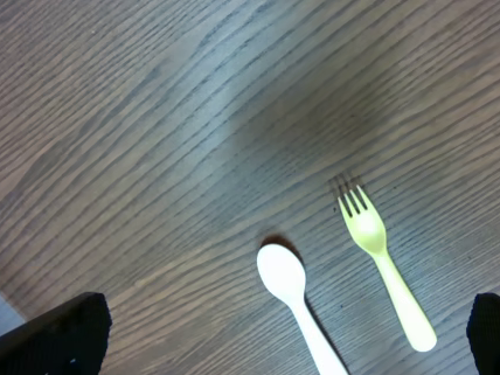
If a person looks straight into the lens, is the fork at pixel (365, 224) on their right side relative to the white spoon at pixel (279, 265)?
no
If the image were rotated by 180 degrees, would the fork at pixel (365, 224) lie to the left or right of the white spoon at pixel (279, 265)?
left
